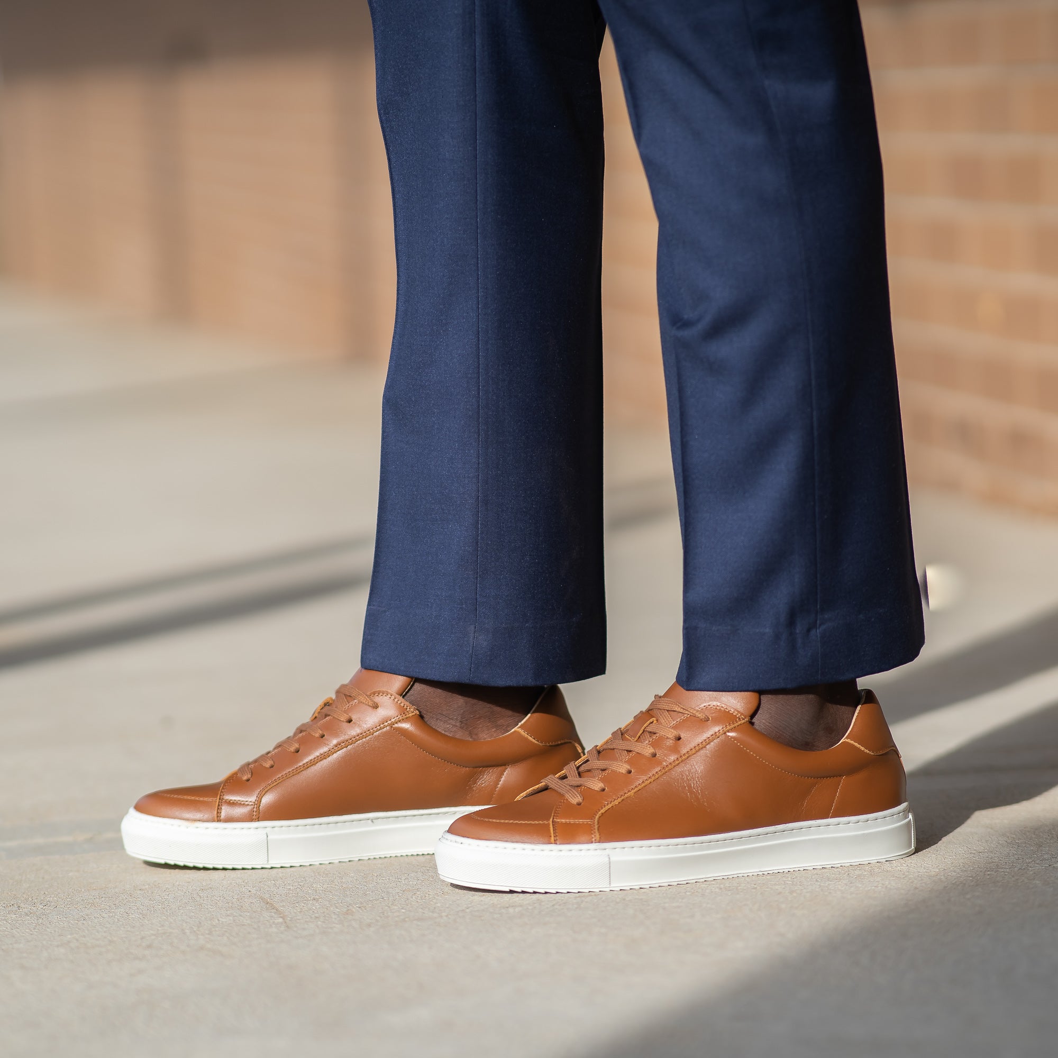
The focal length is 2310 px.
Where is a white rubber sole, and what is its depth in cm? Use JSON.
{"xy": [675, 855], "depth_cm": 142.9}
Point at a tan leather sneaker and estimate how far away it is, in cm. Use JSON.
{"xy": [690, 806], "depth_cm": 143.2}
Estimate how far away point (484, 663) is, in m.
1.507
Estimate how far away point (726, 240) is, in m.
1.398
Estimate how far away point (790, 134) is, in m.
1.385
